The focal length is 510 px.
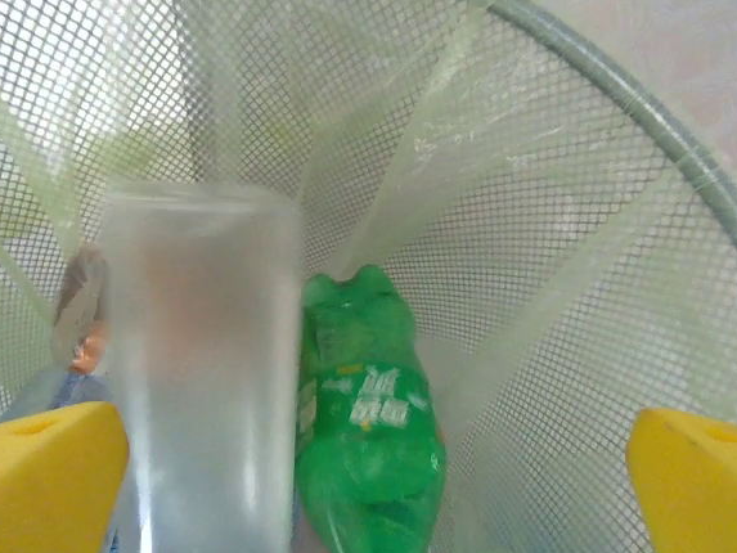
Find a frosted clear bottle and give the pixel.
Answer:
[205, 394]

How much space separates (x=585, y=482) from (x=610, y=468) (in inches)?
0.50

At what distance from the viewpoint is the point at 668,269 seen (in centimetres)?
14.5

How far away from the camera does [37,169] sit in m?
0.178

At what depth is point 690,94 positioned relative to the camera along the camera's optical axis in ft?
0.931

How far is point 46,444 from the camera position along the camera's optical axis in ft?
0.251

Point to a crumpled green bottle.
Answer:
(367,446)

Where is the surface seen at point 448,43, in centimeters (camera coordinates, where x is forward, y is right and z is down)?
(16.4, 2.6, -7.7)

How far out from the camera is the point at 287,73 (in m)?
0.187

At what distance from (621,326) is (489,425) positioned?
0.092 metres

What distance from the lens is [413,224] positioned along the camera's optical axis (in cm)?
22.7

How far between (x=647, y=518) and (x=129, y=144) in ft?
0.669

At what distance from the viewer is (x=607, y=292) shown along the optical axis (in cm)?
16.2

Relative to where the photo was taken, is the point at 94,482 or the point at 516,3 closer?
the point at 94,482

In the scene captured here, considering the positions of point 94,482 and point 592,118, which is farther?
point 592,118

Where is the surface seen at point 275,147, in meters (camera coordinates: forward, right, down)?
(0.215, -0.039, -0.055)

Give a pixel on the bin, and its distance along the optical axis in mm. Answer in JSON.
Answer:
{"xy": [566, 239], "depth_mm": 174}

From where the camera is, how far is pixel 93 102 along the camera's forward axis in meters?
0.173

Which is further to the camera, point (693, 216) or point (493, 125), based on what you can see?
point (493, 125)

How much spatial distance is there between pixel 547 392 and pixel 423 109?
118 millimetres
